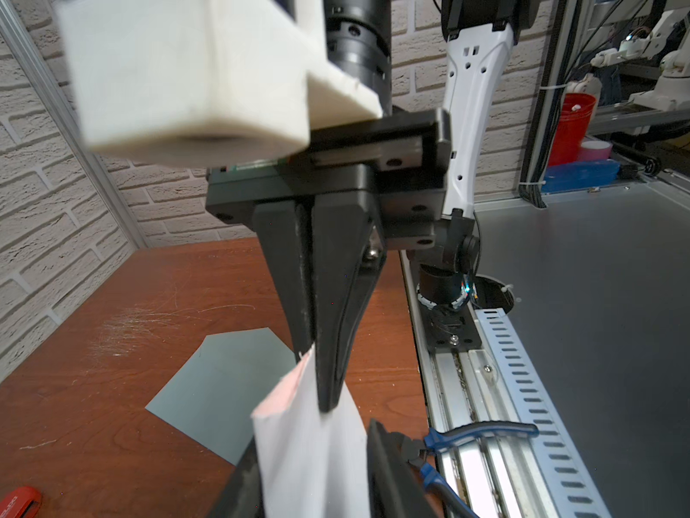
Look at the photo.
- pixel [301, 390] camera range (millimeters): 91
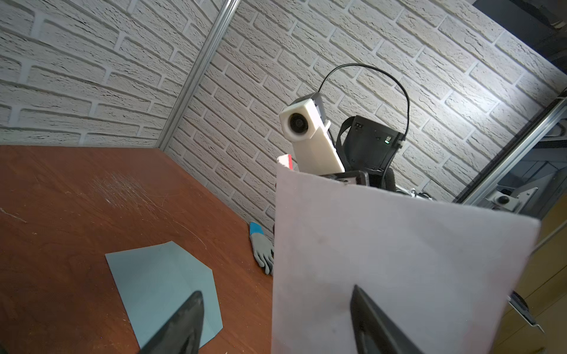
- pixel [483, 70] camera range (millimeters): 605
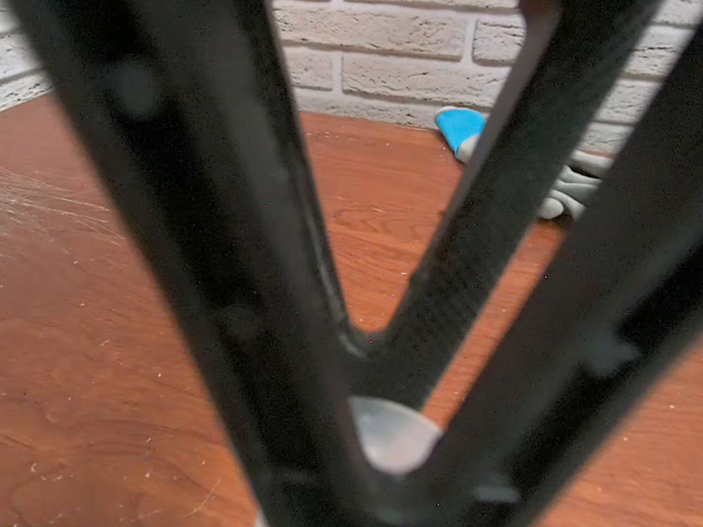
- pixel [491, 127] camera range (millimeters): 70
